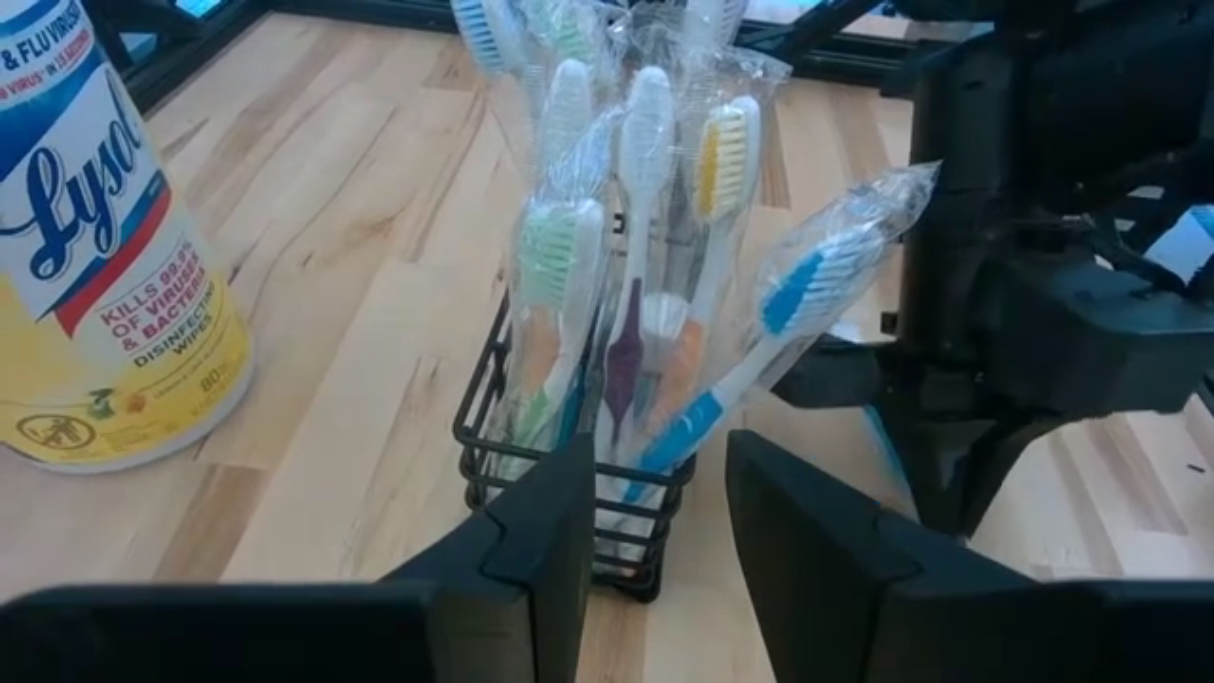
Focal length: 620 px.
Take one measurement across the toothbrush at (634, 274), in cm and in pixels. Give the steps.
True size ~ 10.3 cm
Edges: (621, 433), (653, 66)
Size in the image = sqrt((653 - 621)**2 + (433 - 66)**2) = 368 px
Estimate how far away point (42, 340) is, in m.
0.213
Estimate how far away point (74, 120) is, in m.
0.192
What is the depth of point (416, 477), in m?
0.286
